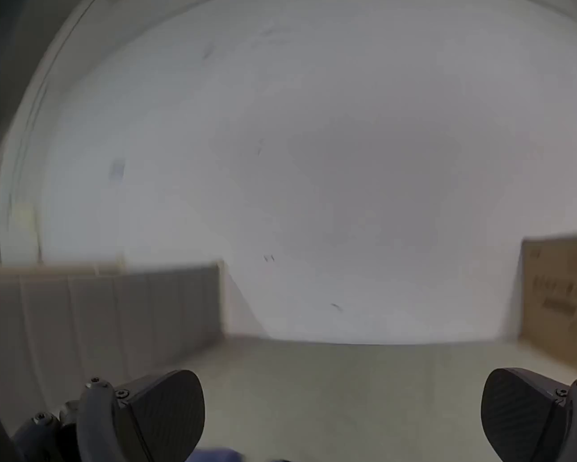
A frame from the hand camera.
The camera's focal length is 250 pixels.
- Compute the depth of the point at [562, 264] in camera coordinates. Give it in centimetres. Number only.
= 54.0
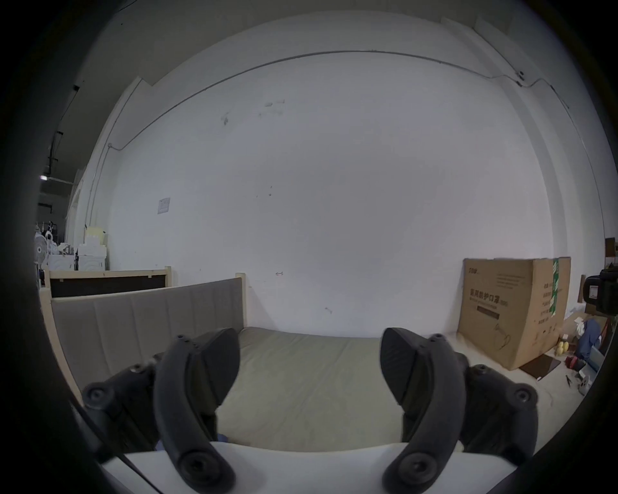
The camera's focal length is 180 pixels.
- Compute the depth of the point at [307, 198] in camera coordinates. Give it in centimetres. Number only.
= 117.2
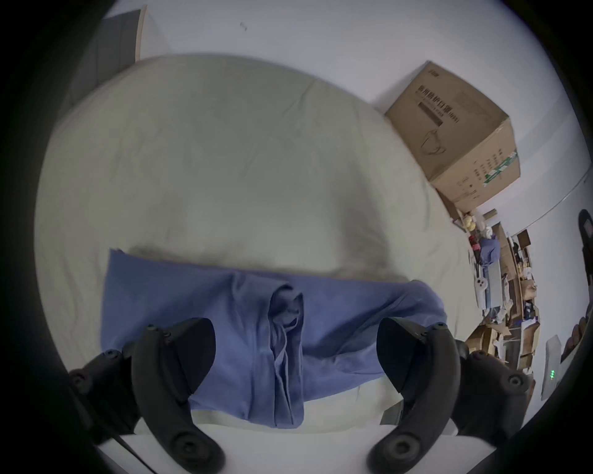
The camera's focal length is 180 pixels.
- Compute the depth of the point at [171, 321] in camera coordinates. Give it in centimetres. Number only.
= 11.6
